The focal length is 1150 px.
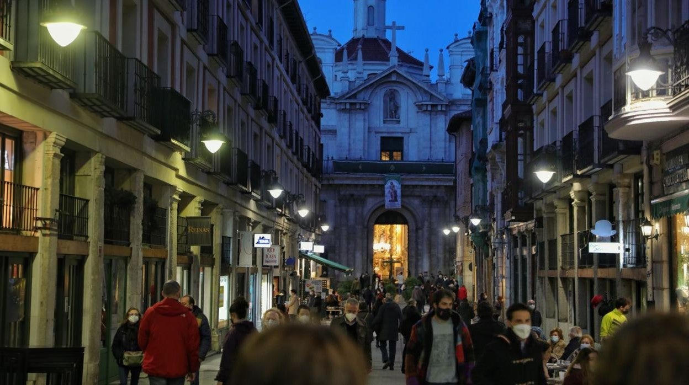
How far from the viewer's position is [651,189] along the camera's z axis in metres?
20.3

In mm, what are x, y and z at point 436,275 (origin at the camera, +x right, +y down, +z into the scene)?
(6212, 5581, 77188)

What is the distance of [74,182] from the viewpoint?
1762cm

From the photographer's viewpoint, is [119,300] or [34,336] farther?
[119,300]

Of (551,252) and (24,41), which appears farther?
(551,252)

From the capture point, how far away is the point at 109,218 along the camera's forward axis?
1923 cm

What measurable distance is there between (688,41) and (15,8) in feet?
29.0

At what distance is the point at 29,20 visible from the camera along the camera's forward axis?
1310cm

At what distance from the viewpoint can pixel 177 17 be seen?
22938 millimetres

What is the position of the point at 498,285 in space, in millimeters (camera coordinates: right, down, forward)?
(5983, 3620, 44719)

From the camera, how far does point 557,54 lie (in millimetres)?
28484

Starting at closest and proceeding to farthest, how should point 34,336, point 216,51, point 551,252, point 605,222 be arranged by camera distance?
point 34,336 → point 605,222 → point 216,51 → point 551,252

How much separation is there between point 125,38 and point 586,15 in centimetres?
1021

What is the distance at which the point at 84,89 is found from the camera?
1558cm

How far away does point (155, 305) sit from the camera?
490 inches

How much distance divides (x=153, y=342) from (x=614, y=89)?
10.5 metres

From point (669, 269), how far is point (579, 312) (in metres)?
8.57

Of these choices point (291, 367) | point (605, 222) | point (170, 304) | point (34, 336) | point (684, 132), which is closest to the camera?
point (291, 367)

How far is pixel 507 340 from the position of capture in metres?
9.12

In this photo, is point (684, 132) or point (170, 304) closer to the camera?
point (170, 304)

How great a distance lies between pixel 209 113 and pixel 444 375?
562 inches

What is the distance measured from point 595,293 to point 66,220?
515 inches

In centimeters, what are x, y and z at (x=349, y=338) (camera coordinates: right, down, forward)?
(1, 38, 296)
